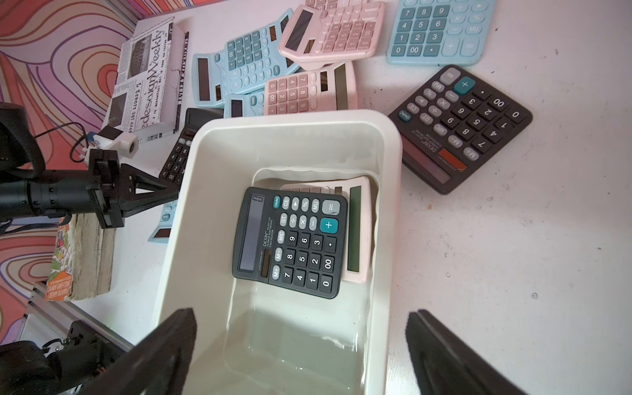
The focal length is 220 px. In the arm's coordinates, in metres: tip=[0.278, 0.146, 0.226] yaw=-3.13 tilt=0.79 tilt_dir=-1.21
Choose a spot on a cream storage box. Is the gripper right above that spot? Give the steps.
Cream storage box: at (294, 120)
Where the gripper would land: (357, 284)
Gap right in the picture ≈ -0.036 m
Gap up in the picture ≈ 0.143 m
Picture right, in the arm's axes = (cos(yaw), sin(yaw)) = (cos(-3.13), sin(-3.13)) = (-1.000, -0.012)
Picture up, in the arm's axes = (-sin(yaw), cos(yaw)) = (0.012, -1.000)
Move = gap right × picture right + gap up × picture up = -0.036 × (-1.000, -0.012) + 0.143 × (0.012, -1.000) = (0.038, -0.143) m
New position = tip + move = (0.278, 0.146) + (0.038, -0.143) = (0.316, 0.003) m
Distance to move = √(0.038² + (-0.143)²) = 0.148 m
Lined up (within 0.02 m)? 0.148 ≥ 0.02, so no
